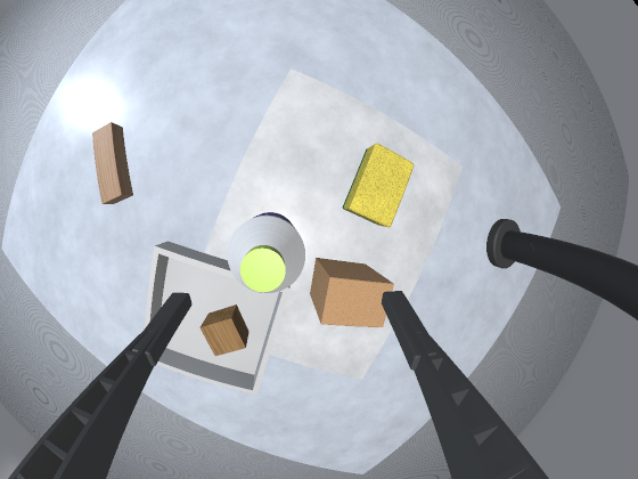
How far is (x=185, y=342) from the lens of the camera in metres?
0.315

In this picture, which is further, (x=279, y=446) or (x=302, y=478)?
(x=302, y=478)

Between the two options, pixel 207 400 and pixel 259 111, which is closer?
pixel 259 111

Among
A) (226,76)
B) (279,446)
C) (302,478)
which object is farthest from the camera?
(302,478)

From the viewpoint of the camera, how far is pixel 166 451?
1.237m

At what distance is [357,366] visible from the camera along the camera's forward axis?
368 mm

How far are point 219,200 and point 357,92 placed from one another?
238 mm

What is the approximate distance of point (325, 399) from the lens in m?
0.369

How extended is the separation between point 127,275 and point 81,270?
10.2cm

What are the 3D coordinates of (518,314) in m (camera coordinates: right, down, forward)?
(1.644, 0.598, 1.548)

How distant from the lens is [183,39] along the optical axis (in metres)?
0.255

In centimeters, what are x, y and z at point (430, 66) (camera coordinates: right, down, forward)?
(18.6, -28.4, 32.0)

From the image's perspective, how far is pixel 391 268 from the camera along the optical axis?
1.154ft

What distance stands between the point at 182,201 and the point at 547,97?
110.27 inches

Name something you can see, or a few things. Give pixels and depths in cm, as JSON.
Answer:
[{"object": "box", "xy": [349, 293], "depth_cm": 24.6}, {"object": "bottle", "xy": [266, 260], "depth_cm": 16.1}, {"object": "block", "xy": [226, 331], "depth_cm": 27.8}, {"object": "tray", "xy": [206, 300], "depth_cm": 31.2}, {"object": "sponge", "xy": [378, 185], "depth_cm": 29.4}]

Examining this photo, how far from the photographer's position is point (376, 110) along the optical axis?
0.317m

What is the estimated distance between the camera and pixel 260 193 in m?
0.309

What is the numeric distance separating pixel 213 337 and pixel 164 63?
0.393 m
